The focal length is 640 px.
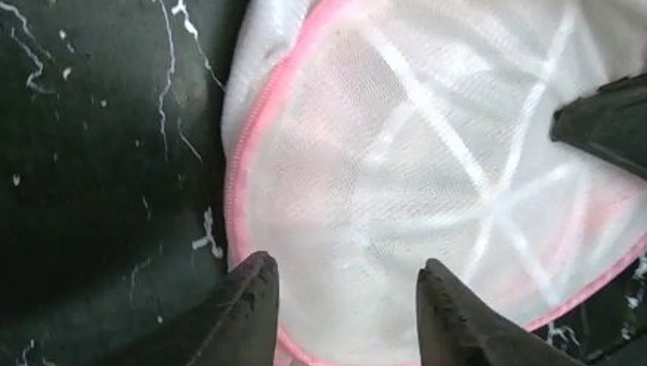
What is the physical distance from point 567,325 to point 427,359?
0.652ft

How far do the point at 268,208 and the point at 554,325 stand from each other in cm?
16.9

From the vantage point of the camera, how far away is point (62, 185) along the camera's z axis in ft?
0.55

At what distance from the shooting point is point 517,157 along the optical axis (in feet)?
0.63

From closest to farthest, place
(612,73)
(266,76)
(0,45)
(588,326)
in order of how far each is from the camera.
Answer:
(0,45) < (266,76) < (612,73) < (588,326)

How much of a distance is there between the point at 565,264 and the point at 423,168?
0.07 meters

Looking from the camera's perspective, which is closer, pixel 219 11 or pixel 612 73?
pixel 219 11

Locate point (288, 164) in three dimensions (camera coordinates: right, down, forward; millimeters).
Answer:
(-9, -5, 179)

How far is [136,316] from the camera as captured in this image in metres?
0.19

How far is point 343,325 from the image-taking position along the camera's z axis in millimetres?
198

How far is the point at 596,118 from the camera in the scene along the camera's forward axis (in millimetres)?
195

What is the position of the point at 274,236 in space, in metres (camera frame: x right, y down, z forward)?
(-0.014, 0.015, 0.184)

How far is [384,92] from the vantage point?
17.3 centimetres

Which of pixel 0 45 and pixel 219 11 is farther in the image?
pixel 219 11

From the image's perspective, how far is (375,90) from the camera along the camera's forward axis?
6.80 inches

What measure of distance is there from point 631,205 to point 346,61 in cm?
12.0

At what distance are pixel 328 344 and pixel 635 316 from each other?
19.9cm

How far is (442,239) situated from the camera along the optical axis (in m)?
0.19

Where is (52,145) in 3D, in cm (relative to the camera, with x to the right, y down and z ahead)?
(-6.8, -0.9, 16.3)

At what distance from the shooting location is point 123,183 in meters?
0.17

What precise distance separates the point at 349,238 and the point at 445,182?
3.3 cm

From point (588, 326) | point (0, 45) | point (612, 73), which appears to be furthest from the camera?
point (588, 326)

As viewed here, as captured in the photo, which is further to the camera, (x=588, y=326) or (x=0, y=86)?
(x=588, y=326)
